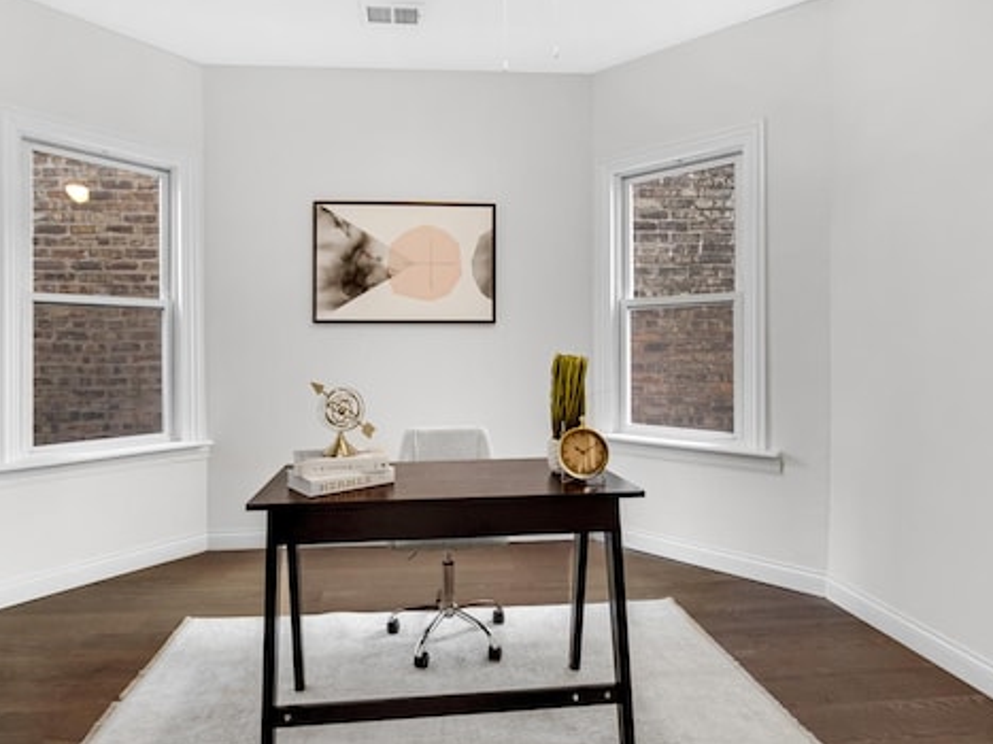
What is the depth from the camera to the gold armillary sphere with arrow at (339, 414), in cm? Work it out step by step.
Edges: (318, 381), (335, 458)
True span across the view ≈ 24.1 cm
Apparent span = √((335 − 318)² + (458 − 381)²) = 79 px
Focal length ≈ 710 px
Distance = focal length × true span / apparent span = 710 × 24.1 / 79 = 216.6 cm
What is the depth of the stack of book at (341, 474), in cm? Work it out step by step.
Edges: (287, 474), (395, 474)
True span across the view ≈ 31.4 cm
Apparent span = 395 − 287 = 108 px
Distance = focal length × true span / apparent span = 710 × 31.4 / 108 = 206.4 cm
